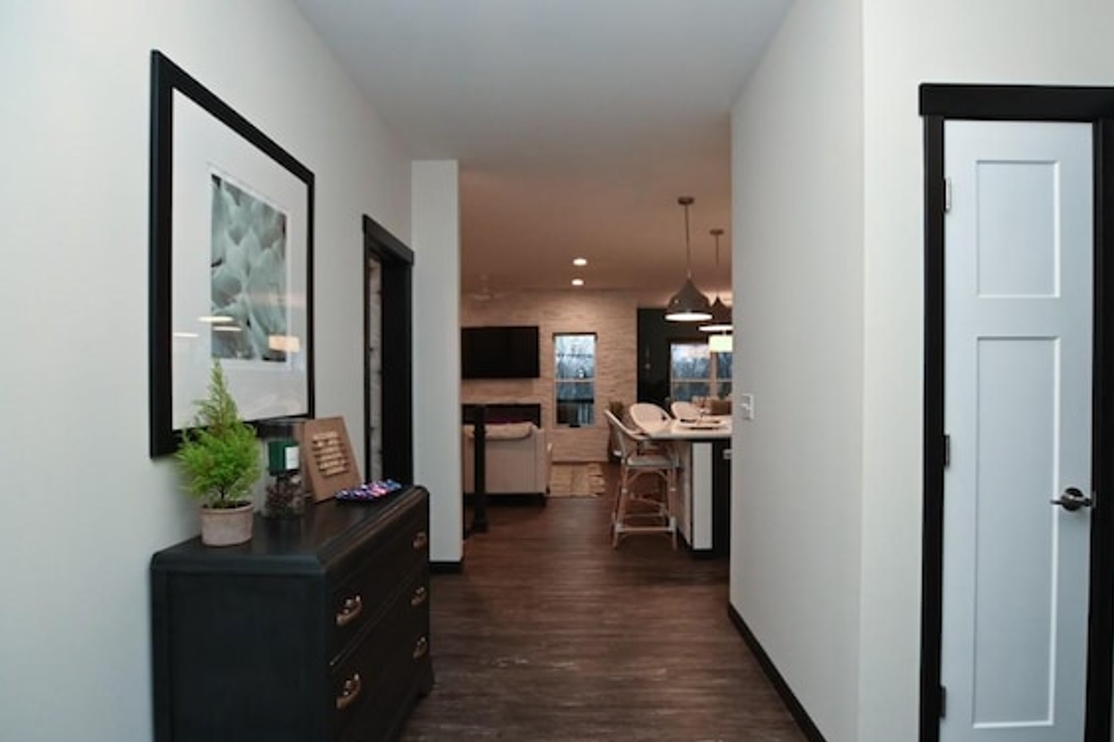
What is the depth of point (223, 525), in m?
1.868
